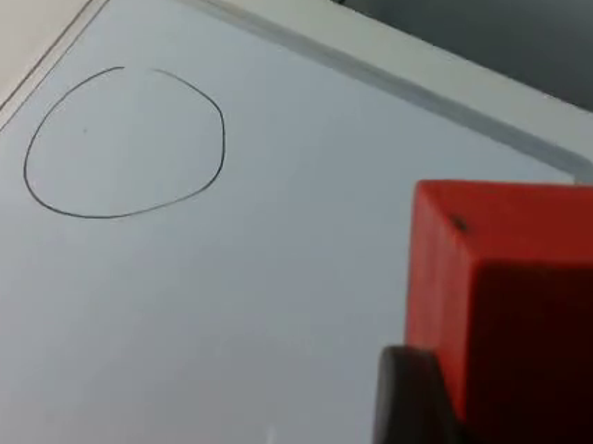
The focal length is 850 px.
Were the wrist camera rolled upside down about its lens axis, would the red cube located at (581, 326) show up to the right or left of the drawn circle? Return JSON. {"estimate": "left"}
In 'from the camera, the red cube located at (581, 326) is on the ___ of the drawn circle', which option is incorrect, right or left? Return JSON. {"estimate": "left"}
